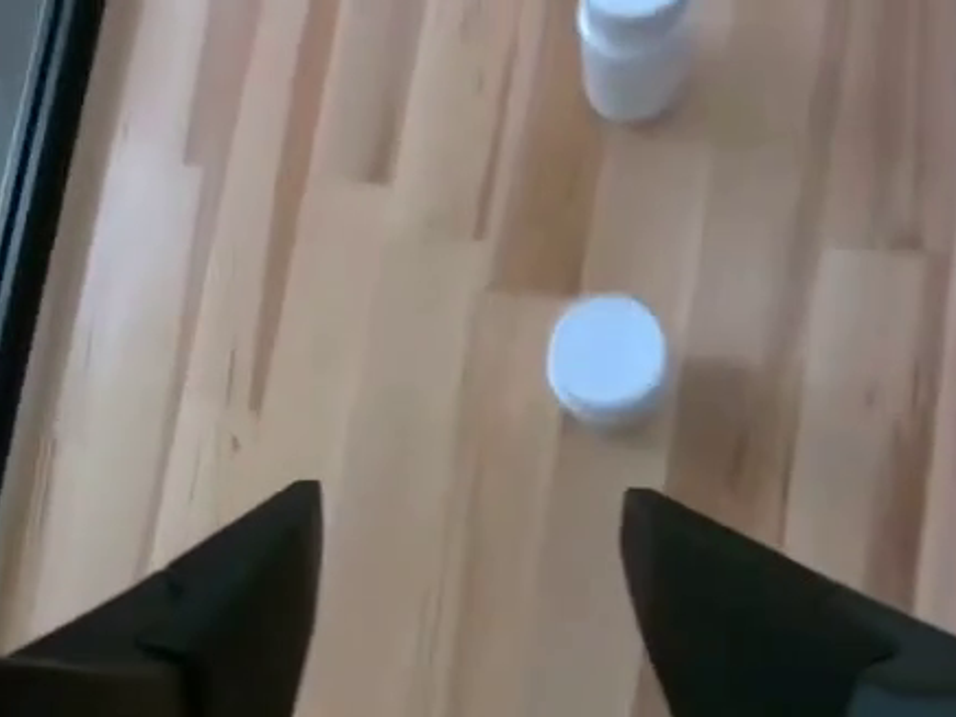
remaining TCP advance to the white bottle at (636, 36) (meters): 0.174
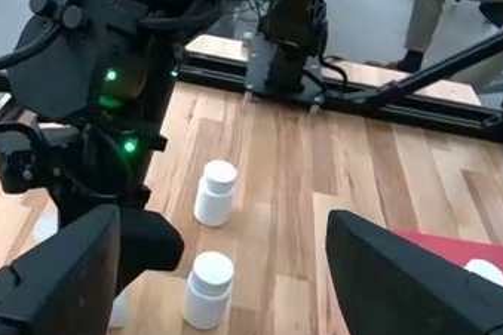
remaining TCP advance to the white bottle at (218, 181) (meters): 0.374
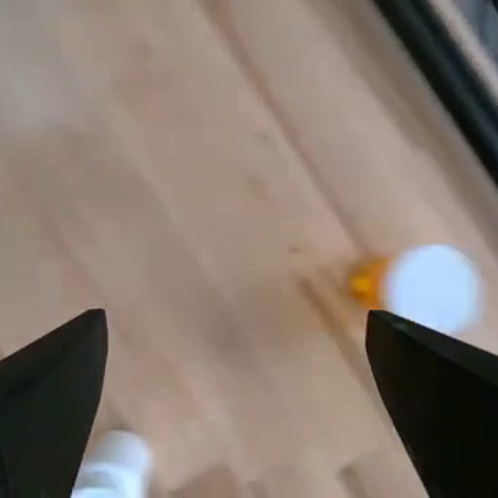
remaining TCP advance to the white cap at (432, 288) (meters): 0.097
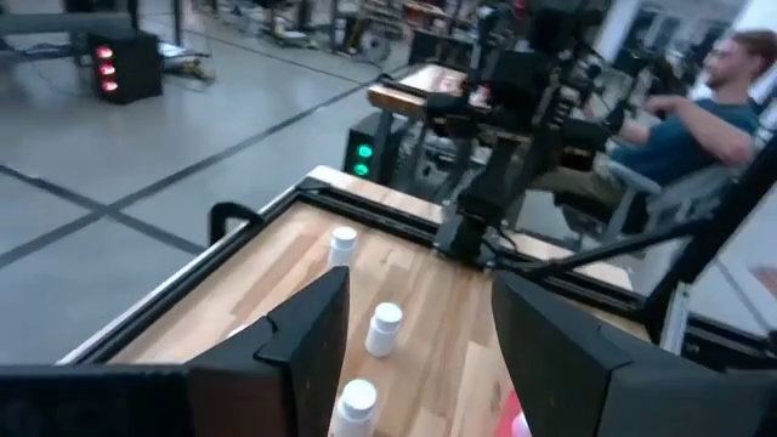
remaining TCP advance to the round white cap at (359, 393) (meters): 0.233
